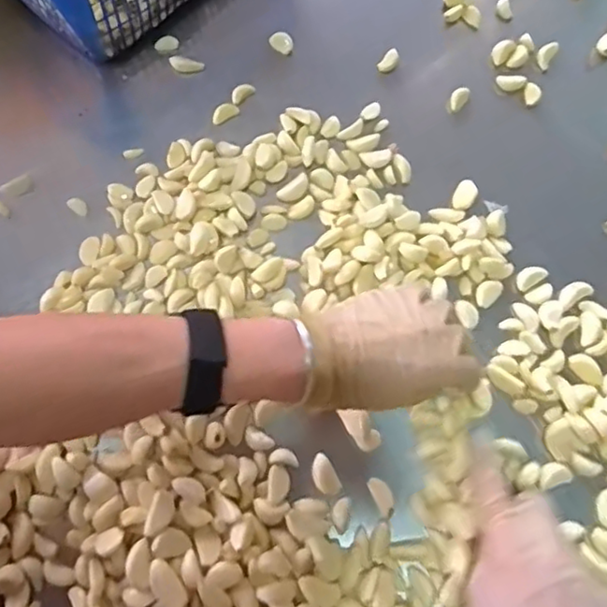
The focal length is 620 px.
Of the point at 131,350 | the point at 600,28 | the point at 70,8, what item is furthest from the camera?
the point at 600,28

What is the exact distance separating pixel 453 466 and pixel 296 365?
0.463 ft

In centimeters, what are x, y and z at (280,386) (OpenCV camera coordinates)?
(-1.7, 4.7, 40.3)

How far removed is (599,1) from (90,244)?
54.7cm

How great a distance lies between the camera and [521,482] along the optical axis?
1.593 ft

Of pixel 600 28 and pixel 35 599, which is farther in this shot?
pixel 600 28

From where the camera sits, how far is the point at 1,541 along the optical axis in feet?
1.488

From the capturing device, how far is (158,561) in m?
0.437

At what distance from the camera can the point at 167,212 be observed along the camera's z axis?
51.8 centimetres

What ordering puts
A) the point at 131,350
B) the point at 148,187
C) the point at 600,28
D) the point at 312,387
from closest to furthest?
the point at 131,350, the point at 312,387, the point at 148,187, the point at 600,28

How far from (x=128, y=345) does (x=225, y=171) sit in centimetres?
22.9

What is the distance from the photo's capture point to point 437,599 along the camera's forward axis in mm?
469

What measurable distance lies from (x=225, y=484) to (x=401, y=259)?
216mm

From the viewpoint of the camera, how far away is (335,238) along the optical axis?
1.705ft

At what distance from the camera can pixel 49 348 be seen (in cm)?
32.1

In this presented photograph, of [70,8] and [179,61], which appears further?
[179,61]

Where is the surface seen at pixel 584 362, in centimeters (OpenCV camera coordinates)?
(20.7, 3.7, 51.4)

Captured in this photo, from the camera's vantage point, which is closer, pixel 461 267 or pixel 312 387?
pixel 312 387

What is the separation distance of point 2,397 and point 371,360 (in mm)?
218

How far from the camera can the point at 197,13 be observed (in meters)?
0.585

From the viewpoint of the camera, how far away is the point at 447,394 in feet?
1.639

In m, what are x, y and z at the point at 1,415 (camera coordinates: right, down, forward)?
(-0.148, 0.052, 0.308)

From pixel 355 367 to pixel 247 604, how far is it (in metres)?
0.165
